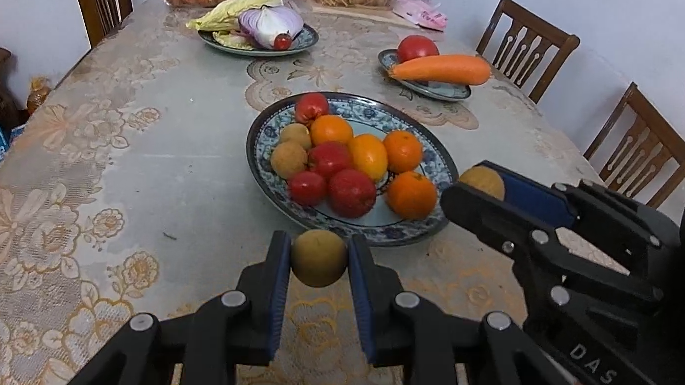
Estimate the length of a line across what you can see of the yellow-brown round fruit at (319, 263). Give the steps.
Actual size ≈ 2.3 cm
Edge pixels: (319, 229), (319, 287)
Size in pixels = 287 - 229 = 58 px
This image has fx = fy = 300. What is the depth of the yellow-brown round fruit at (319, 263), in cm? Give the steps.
Distance from the camera = focal length · actual size / size in pixels = 300 · 2.3 / 58 = 11.9 cm
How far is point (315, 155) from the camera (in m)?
0.21
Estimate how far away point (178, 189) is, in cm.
20.1
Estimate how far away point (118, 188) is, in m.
0.19
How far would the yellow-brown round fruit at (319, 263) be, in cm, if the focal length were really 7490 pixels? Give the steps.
Distance from the camera = focal length · actual size / size in pixels = 7490 · 2.3 / 58 = 297.0 cm
